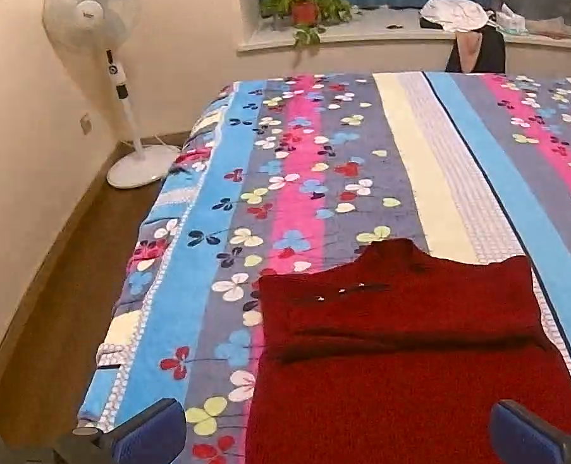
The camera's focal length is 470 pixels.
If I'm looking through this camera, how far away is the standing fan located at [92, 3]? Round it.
Approximately 167 cm.

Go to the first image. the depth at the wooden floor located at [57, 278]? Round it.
Approximately 173 cm.

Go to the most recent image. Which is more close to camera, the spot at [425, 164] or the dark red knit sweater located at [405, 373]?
The dark red knit sweater located at [405, 373].

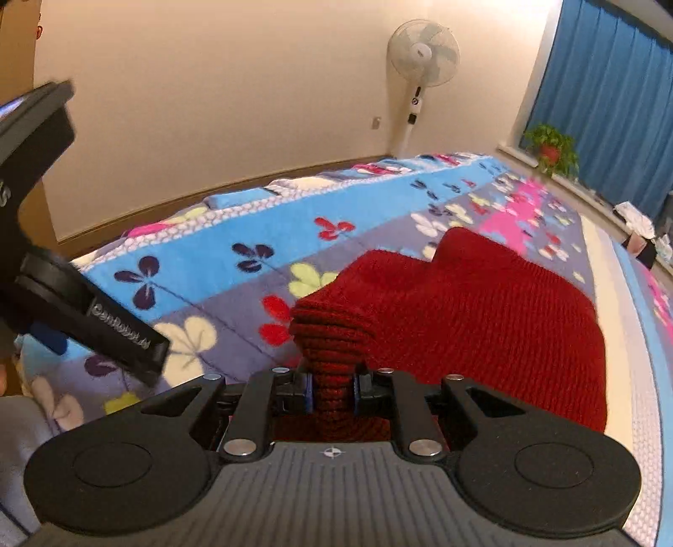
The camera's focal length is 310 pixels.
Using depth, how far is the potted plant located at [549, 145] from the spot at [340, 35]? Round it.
Approximately 143 cm.

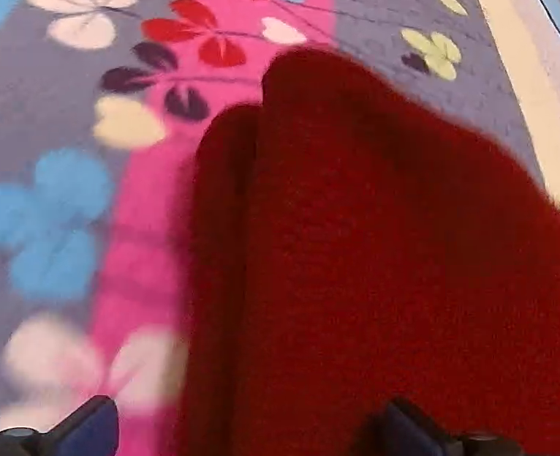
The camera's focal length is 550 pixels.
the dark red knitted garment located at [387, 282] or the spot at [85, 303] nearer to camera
The dark red knitted garment located at [387, 282].

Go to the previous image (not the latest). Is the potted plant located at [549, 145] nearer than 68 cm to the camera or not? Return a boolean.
False

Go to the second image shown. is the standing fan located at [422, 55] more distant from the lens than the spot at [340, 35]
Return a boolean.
True

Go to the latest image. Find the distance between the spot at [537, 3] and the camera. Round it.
Approximately 73 cm.

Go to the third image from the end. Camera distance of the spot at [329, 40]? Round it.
Approximately 210 cm.

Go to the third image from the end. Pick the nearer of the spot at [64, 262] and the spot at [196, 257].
The spot at [196, 257].

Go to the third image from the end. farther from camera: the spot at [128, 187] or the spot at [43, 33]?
The spot at [128, 187].

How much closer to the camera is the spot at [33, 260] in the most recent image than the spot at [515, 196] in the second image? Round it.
68 cm.

